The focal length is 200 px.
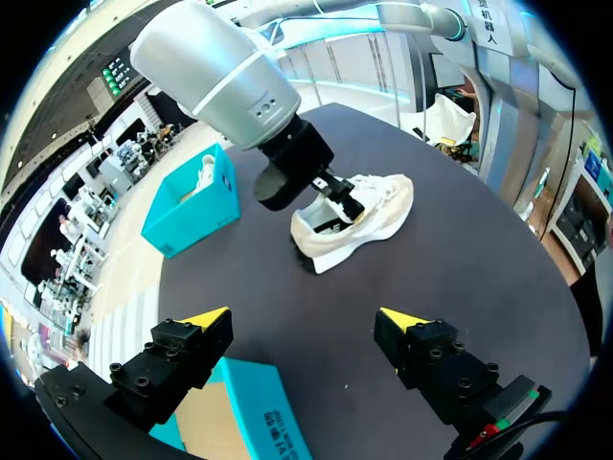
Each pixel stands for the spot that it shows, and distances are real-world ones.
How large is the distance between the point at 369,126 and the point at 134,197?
6.171 metres

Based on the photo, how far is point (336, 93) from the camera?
11.980 ft

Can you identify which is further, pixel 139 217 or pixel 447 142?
pixel 139 217

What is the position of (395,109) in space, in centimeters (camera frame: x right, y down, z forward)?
(138.4, -191.3, 244.5)

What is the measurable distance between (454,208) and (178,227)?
720 mm

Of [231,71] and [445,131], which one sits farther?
[445,131]

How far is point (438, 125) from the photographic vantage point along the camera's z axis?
118.8cm

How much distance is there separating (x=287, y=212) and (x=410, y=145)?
45.4 centimetres

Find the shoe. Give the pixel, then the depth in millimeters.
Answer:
[370,216], 344 millimeters

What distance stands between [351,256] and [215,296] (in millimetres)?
318

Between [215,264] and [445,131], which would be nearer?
[215,264]

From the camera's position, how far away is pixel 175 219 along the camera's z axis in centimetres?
48.3

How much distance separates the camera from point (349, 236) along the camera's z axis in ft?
1.116

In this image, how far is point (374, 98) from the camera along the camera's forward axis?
2.962 m

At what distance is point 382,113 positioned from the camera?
2.455m

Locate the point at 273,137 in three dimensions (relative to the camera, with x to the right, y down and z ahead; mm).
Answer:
(-34, -106, 202)

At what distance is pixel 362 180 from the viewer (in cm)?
37.1

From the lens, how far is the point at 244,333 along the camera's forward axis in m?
0.348
